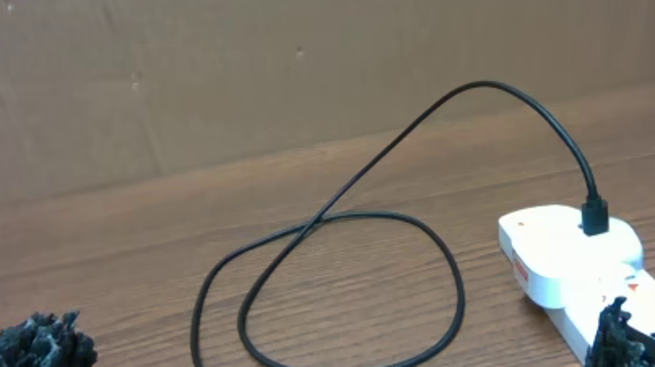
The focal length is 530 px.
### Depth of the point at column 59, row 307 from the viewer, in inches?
Approx. 17.3 in

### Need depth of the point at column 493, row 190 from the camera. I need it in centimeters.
Approx. 47.6 cm

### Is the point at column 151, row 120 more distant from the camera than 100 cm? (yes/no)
No

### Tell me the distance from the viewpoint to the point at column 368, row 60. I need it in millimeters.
Approx. 595 mm

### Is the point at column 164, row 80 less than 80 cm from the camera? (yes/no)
Yes

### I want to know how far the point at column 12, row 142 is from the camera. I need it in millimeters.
Approx. 614 mm

